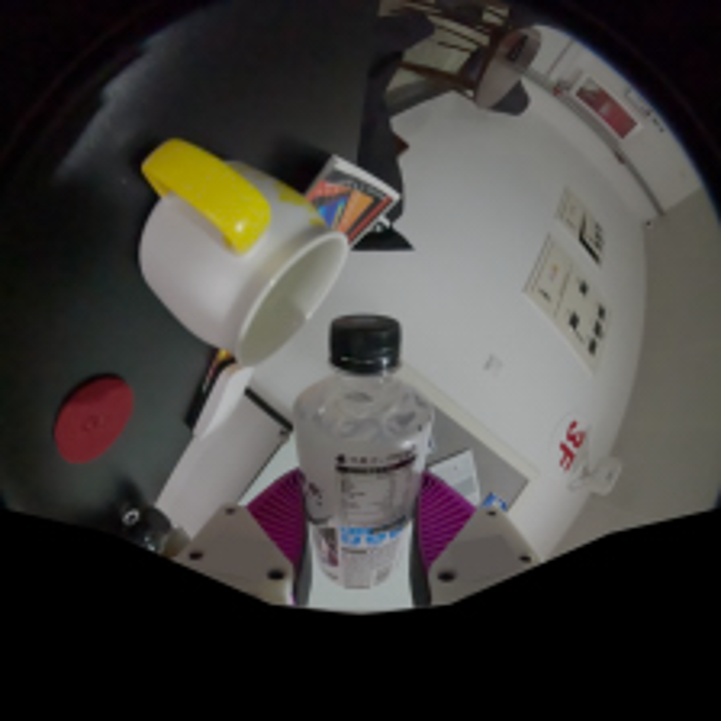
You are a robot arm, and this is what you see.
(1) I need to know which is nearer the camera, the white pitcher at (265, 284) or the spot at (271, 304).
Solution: The white pitcher at (265, 284)
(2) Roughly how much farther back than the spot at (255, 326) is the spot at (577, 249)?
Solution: 1226 mm
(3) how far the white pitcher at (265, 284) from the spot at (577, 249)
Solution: 2102 mm
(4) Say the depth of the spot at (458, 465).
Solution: 1140 mm
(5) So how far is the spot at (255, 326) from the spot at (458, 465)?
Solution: 1216 mm
